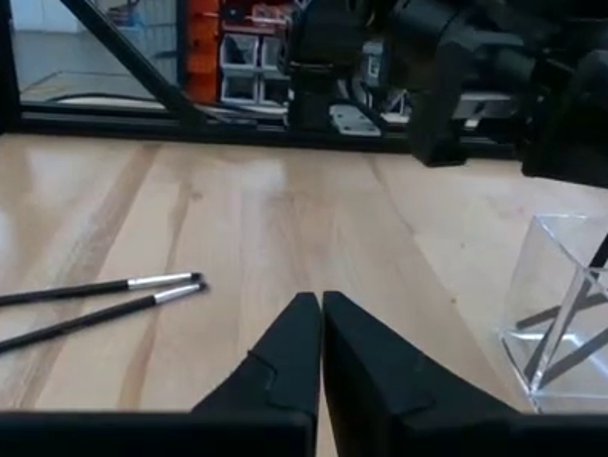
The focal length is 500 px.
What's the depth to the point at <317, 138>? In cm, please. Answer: 58.8 cm
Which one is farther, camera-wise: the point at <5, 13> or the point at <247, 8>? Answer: the point at <247, 8>
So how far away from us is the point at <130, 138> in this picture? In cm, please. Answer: 56.4 cm
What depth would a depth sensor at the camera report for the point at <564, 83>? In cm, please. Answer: 21.6 cm
